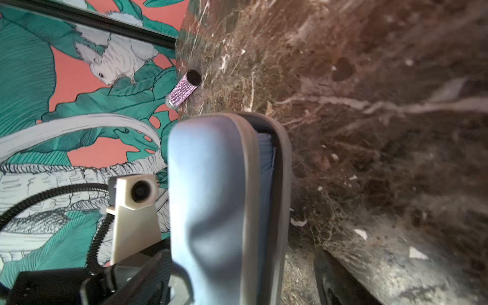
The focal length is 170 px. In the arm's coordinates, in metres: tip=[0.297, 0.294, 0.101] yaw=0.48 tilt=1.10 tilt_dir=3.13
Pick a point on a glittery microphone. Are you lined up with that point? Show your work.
Glittery microphone: at (190, 80)
Spot straight below the gripper: (336, 223)
Offset right in the image ≈ -0.318 m
Offset up in the image ≈ 0.202 m
Image right, in the arm's axes = (cos(yaw), sin(yaw)) = (cos(0.48), sin(0.48)) = (0.887, 0.462)
Image up, in the arm's axes = (-sin(yaw), cos(yaw)) = (-0.462, 0.887)
Move = offset right × image right + offset up × image up = -0.318 × (0.887, 0.462) + 0.202 × (-0.462, 0.887) = (-0.375, 0.032) m
Goal = tip + move = (0.297, 0.294) + (-0.375, 0.032) = (-0.078, 0.326) m
Length of the move = √((-0.375)² + 0.032²) = 0.376 m
Lined up (within 0.02 m)? 0.376 ≥ 0.02, so no
